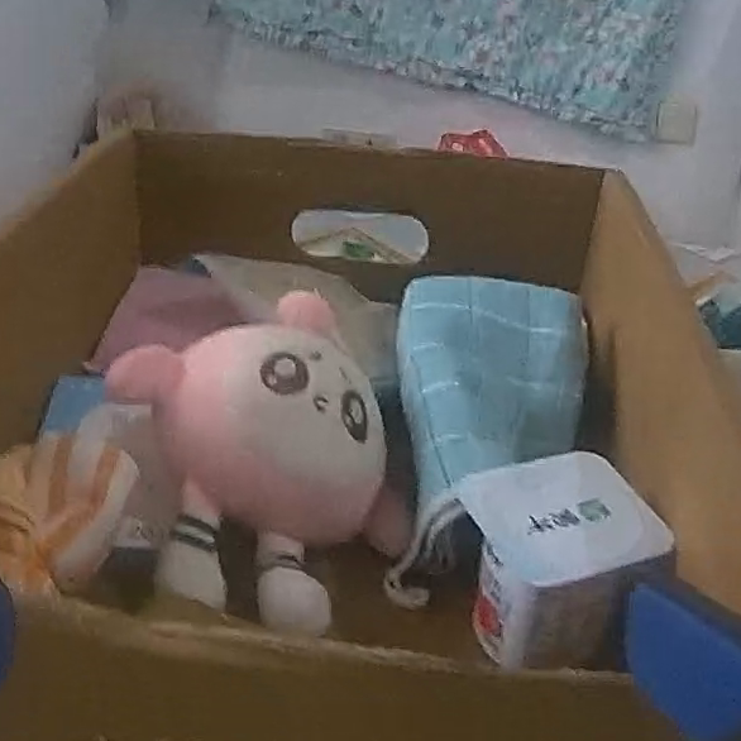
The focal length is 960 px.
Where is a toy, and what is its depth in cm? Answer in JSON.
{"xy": [266, 415], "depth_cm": 35.1}
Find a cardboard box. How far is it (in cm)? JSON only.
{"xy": [400, 694], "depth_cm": 21.2}
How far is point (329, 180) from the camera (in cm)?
53.5
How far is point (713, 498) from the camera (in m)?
0.287
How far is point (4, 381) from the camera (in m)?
0.387
